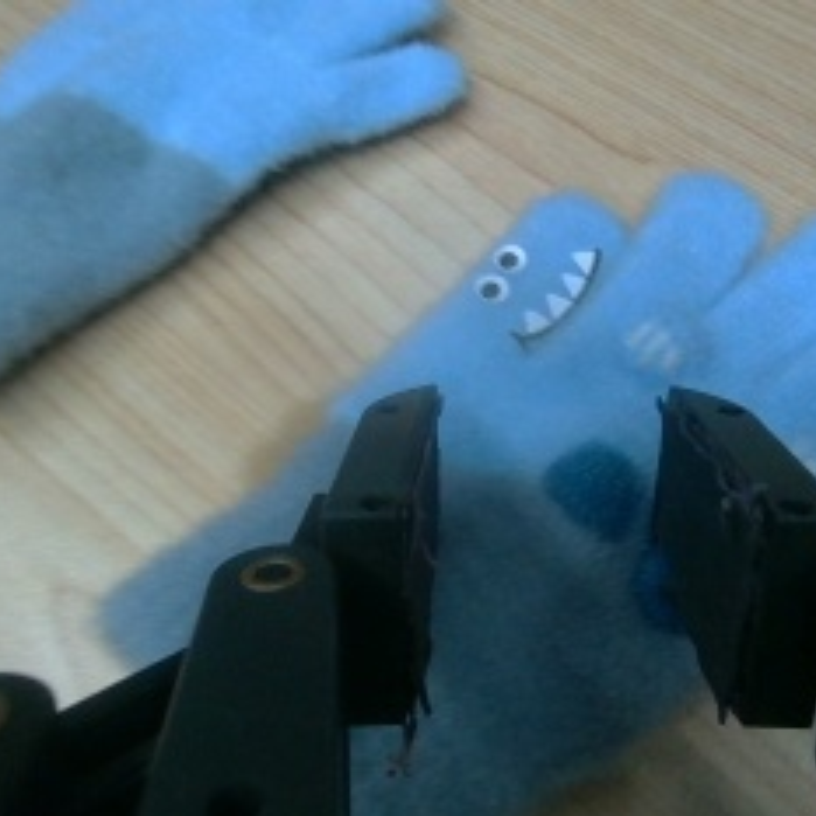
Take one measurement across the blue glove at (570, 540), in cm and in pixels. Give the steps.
Real size: about 7.1 cm
Edge pixels: (431, 313), (674, 710)
Size in pixels = sqrt((674 - 431)^2 + (710 - 313)^2) = 465 px
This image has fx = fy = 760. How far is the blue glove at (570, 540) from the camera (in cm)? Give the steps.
Distance = focal length * real size / size in pixels = 760 * 7.1 / 465 = 11.6 cm
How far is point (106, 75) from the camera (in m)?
0.143
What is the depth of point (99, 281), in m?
0.132
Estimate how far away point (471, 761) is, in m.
0.088
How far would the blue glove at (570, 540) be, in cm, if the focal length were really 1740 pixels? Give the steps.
Distance = focal length * real size / size in pixels = 1740 * 7.1 / 465 = 26.6 cm
